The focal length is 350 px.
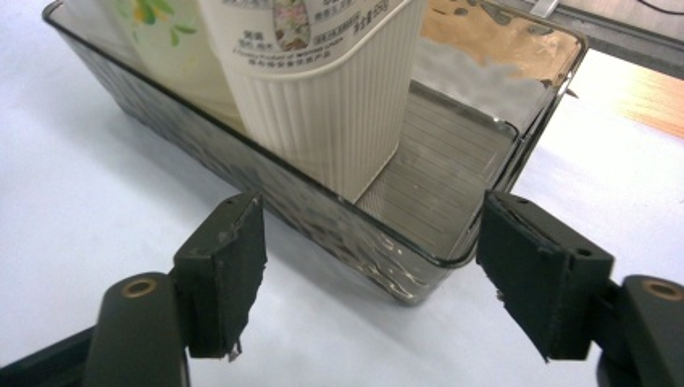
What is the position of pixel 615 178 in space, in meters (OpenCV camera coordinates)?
(0.178, -0.010, 0.226)

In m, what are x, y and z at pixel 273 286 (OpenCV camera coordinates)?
(-0.038, 0.052, 0.195)

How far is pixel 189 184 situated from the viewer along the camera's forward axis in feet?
0.750

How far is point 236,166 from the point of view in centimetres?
18.7

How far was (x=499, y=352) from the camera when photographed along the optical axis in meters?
0.177

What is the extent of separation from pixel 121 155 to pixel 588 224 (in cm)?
30.6

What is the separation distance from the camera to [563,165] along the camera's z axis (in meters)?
0.231

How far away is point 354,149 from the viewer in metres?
0.165

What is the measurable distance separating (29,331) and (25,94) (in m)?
0.191

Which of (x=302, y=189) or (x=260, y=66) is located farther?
(x=302, y=189)

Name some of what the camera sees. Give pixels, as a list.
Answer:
- clear plastic tray [379,242]

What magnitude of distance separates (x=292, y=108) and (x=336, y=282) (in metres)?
0.110

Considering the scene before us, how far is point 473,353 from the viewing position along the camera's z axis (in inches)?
6.97

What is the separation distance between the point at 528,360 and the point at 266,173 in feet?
0.522

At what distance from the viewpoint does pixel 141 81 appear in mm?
173

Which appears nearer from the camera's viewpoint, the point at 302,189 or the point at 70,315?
the point at 302,189

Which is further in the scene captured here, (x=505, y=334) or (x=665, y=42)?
(x=665, y=42)

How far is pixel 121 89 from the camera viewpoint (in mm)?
212
